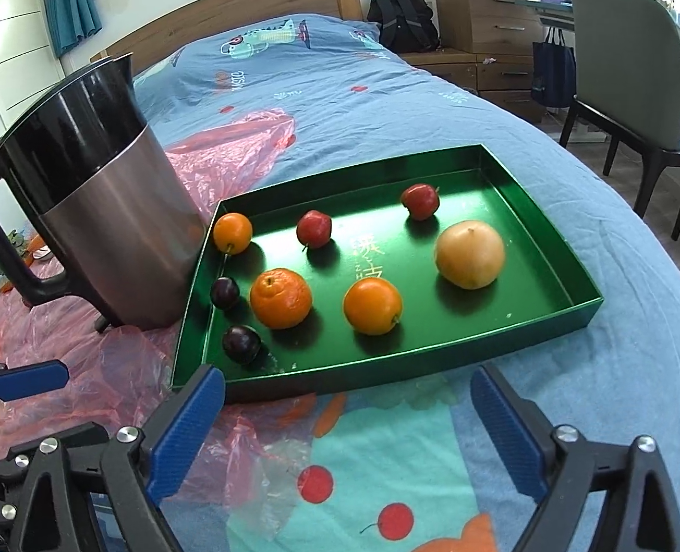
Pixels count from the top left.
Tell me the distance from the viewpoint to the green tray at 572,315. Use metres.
0.165
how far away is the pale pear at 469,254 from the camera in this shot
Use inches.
8.0
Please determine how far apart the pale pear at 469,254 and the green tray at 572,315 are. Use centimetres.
8.3
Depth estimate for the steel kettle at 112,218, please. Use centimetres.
19.7
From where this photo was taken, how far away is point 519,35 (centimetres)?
111.0
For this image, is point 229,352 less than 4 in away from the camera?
no
